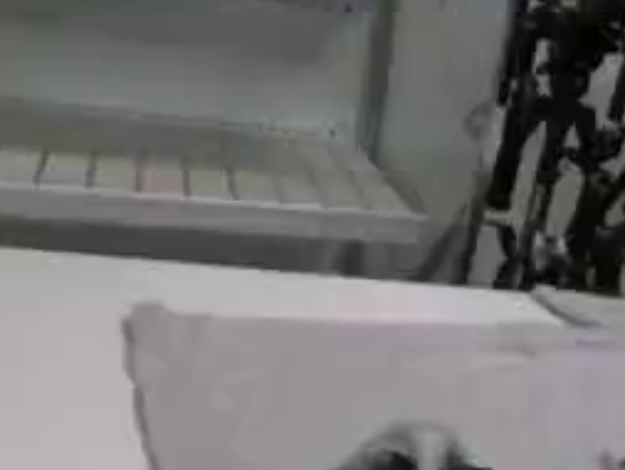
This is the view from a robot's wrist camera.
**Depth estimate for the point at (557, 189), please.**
The camera is 118.4 centimeters from the point at (557, 189).

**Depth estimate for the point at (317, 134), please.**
The camera is 138.1 centimeters from the point at (317, 134).

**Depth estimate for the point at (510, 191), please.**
The camera is 133.2 centimeters from the point at (510, 191).

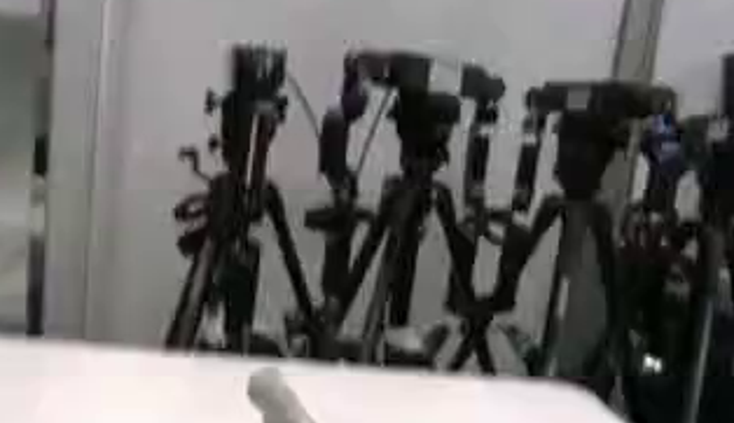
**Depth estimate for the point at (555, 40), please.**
The camera is 169.5 centimeters from the point at (555, 40).

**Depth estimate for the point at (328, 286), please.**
The camera is 112.7 centimeters from the point at (328, 286).

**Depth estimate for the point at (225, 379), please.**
The camera is 54.8 centimeters from the point at (225, 379).

